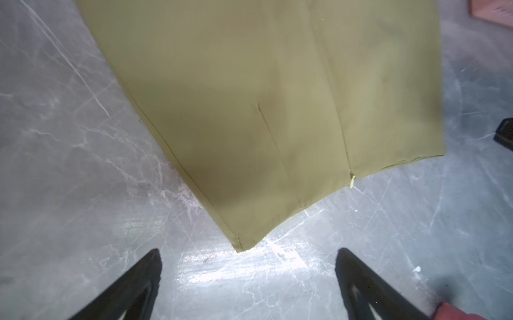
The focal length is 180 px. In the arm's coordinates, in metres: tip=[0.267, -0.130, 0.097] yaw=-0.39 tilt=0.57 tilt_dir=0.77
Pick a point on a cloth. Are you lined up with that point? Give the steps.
Cloth: pixel (286, 97)
Going straight down, the gripper lands at: (225, 216)
Gap right in the picture ≈ 0.064 m
Gap up in the picture ≈ 0.117 m
Picture right, in the arm's axes = (cos(yaw), sin(yaw)) = (cos(-0.39), sin(-0.39)) = (0.925, -0.380)
Picture up, in the arm's axes = (-sin(yaw), cos(yaw)) = (0.380, 0.925)
Move = gap right × picture right + gap up × picture up = 0.064 × (0.925, -0.380) + 0.117 × (0.380, 0.925) = (0.104, 0.084) m
New position = tip + move = (0.267, -0.130) + (0.104, 0.084) = (0.371, -0.046) m
Length of the move = √(0.104² + 0.084²) = 0.134 m
Lined up (within 0.02 m)? 0.134 ≥ 0.02, so no
